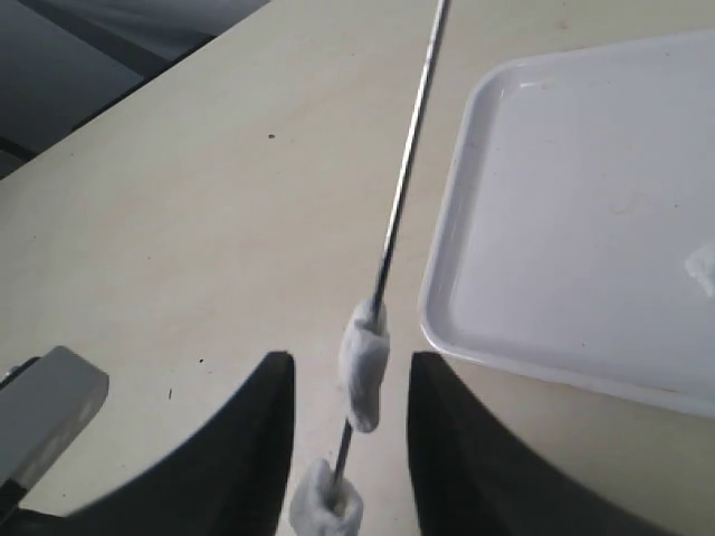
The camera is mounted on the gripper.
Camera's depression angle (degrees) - 48 deg
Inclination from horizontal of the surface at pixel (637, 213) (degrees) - 1 deg
